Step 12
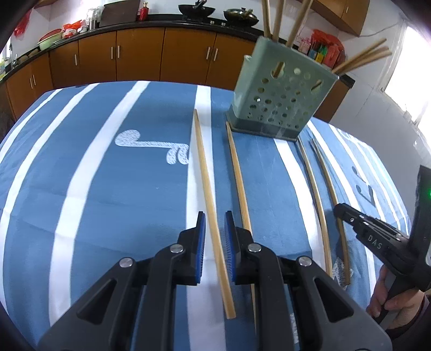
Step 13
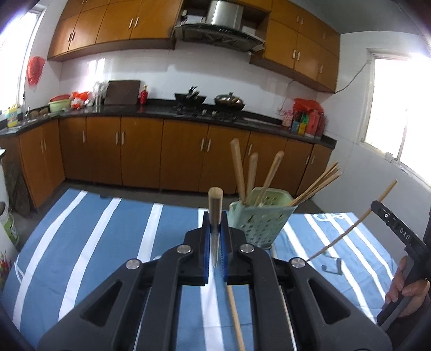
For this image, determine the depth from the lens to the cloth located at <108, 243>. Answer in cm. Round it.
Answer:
roughly 30 cm
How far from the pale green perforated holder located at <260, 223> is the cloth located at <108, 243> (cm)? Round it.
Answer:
roughly 34 cm
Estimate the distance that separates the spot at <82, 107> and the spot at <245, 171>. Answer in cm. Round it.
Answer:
roughly 198 cm
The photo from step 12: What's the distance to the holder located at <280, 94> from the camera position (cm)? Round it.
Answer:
roughly 19 cm
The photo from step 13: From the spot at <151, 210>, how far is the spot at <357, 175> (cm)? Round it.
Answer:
roughly 195 cm
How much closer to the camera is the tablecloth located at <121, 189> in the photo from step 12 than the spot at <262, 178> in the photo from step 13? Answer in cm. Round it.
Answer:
155 cm
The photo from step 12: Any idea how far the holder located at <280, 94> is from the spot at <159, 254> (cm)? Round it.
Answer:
roughly 23 cm
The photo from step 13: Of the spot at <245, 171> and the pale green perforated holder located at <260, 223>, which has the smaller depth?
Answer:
the pale green perforated holder located at <260, 223>
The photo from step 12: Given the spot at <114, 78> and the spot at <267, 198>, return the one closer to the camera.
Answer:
the spot at <267, 198>
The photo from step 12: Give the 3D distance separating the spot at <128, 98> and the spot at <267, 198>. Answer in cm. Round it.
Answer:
roughly 28 cm
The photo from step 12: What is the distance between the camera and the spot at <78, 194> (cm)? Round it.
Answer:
roughly 13 cm
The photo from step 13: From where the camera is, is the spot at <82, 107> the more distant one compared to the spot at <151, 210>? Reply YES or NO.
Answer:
YES
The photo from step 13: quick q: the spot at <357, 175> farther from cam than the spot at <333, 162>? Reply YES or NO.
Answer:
NO
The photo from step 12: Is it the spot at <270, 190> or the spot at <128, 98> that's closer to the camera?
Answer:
the spot at <270, 190>
